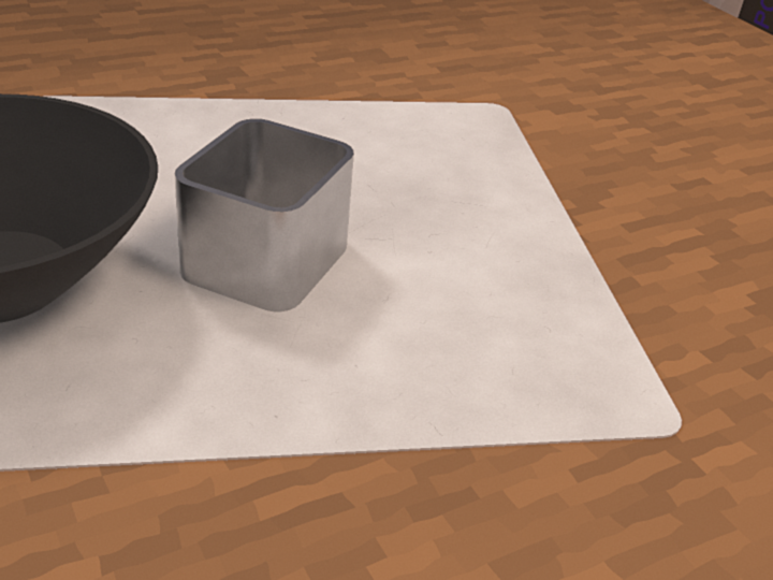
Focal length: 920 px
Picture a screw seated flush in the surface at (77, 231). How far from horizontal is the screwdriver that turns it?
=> 43°
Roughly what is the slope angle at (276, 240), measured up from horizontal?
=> 90°
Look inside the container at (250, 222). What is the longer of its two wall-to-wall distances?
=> 6.5 cm
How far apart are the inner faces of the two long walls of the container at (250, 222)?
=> 5.5 cm
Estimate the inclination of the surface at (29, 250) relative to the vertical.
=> 90°
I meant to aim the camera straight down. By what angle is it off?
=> 53°
